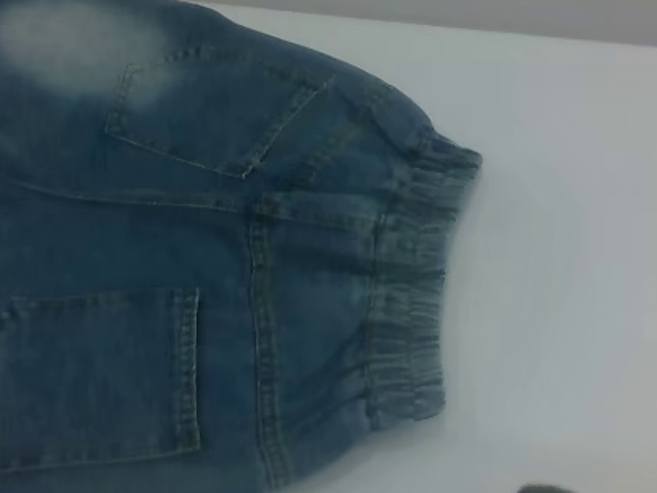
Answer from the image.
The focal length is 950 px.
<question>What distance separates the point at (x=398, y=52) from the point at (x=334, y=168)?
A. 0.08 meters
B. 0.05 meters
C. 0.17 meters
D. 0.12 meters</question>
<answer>C. 0.17 meters</answer>
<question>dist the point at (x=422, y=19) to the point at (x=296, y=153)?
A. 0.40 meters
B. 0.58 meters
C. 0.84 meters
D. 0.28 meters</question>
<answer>D. 0.28 meters</answer>
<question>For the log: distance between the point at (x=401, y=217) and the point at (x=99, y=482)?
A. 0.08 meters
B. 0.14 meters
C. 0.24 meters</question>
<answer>C. 0.24 meters</answer>
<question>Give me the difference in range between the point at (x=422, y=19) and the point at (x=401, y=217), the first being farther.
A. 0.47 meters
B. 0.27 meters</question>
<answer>B. 0.27 meters</answer>
